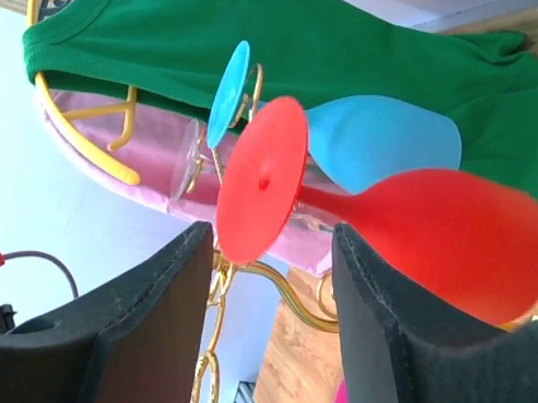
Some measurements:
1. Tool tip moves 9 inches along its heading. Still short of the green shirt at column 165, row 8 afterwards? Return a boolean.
true
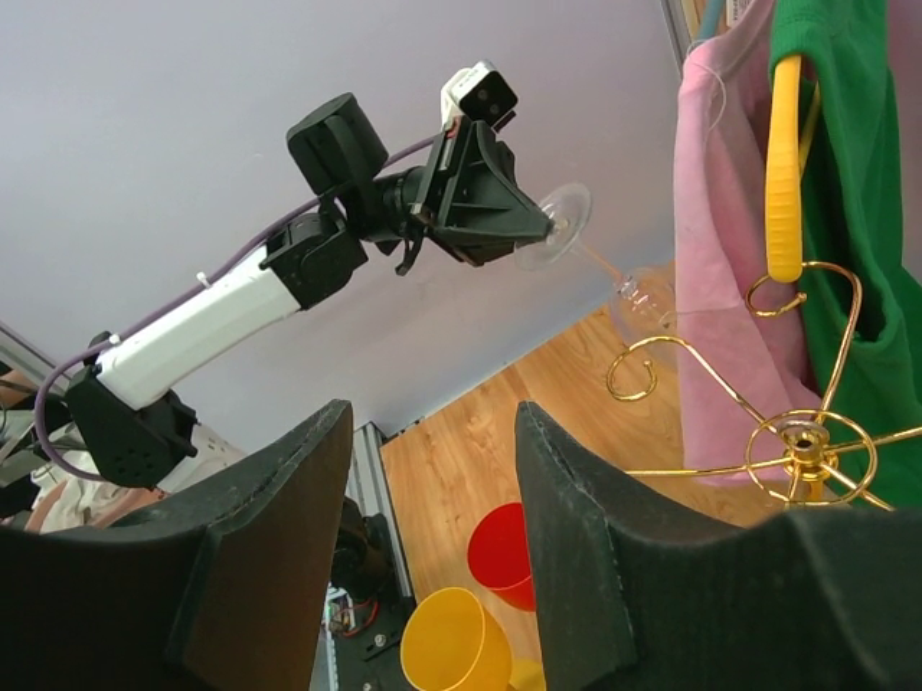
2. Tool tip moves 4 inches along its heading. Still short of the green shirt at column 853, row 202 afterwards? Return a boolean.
true
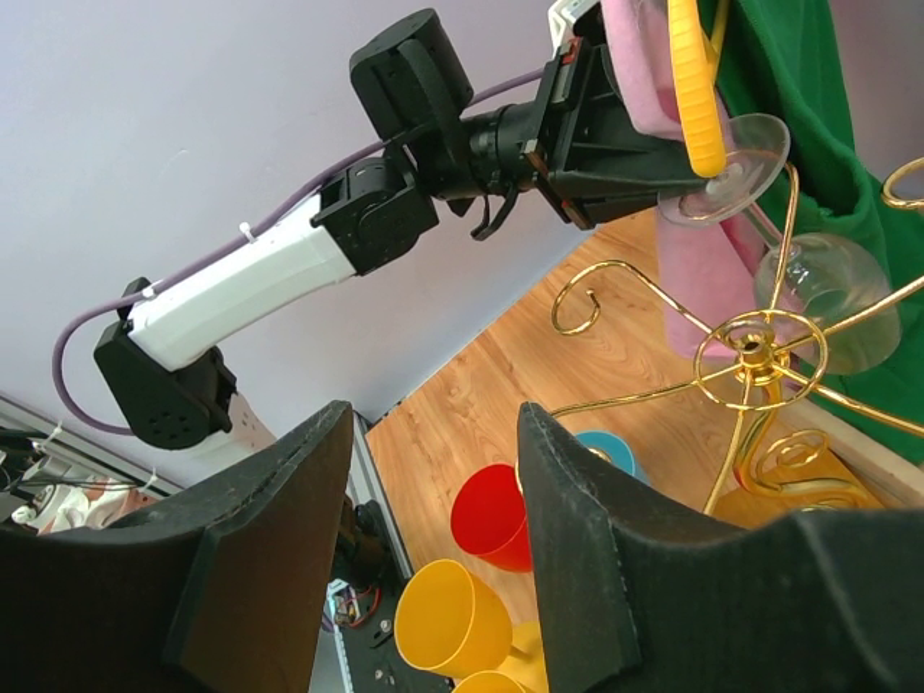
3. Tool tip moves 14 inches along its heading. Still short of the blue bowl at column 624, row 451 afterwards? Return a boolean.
false
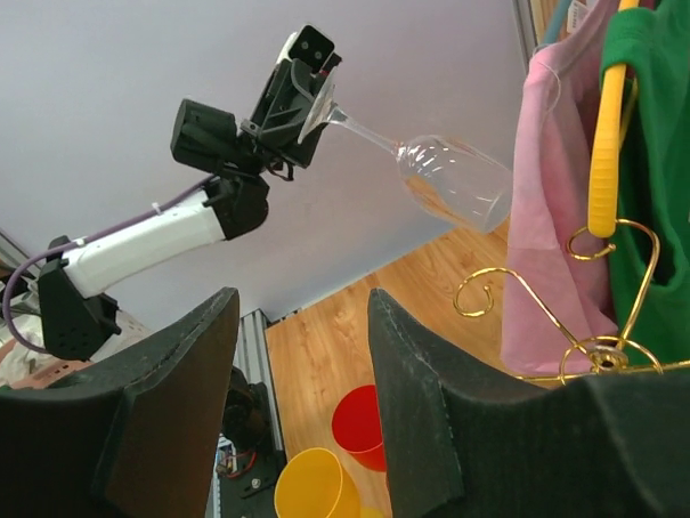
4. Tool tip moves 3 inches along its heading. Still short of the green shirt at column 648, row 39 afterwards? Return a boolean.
true
